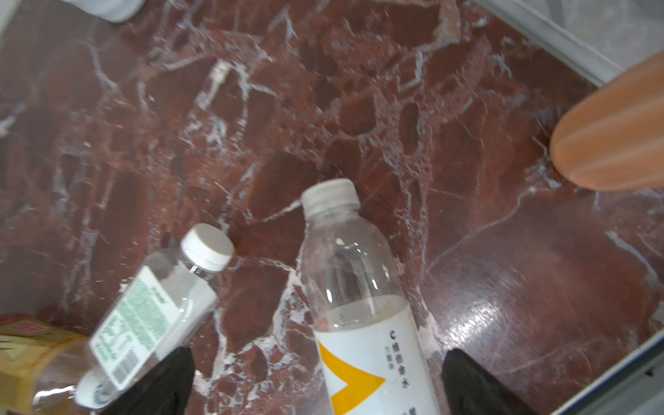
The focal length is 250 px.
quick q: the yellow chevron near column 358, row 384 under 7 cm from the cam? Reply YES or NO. NO
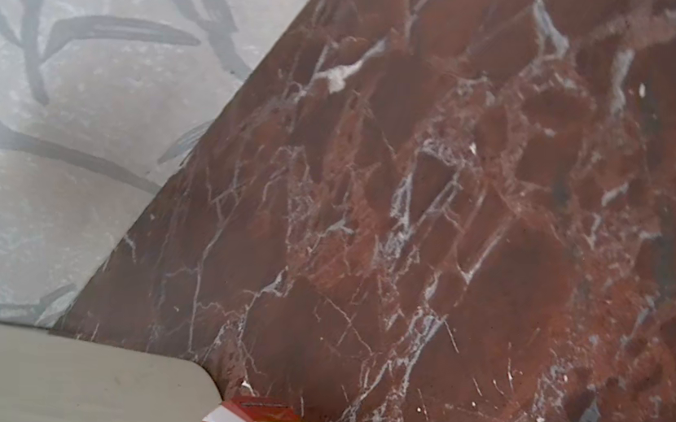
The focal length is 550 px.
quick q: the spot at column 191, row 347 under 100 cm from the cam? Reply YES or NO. YES
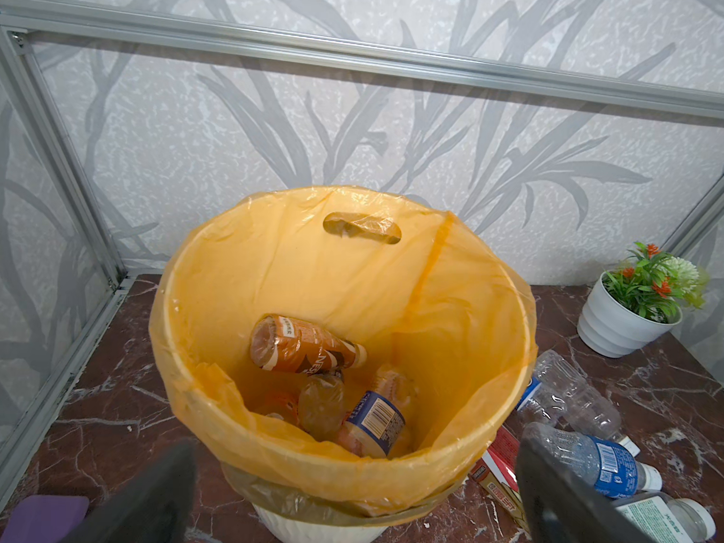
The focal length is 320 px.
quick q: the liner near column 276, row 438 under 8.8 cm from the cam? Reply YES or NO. NO
